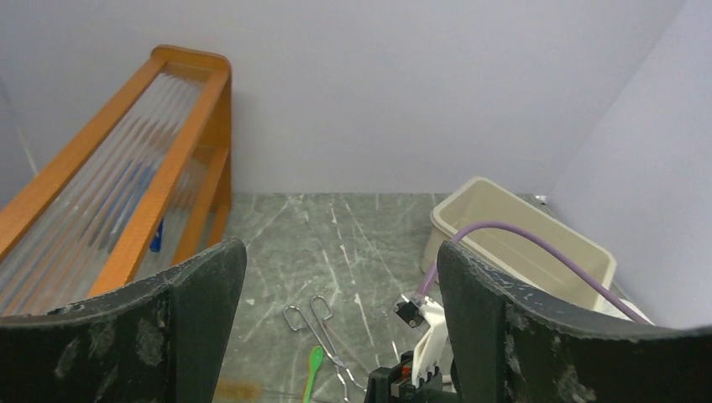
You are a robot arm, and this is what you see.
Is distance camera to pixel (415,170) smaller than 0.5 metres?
no
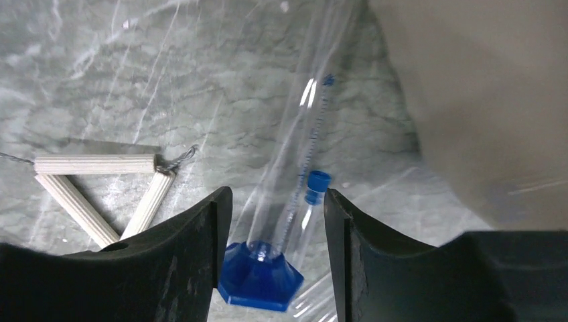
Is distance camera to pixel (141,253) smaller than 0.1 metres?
yes
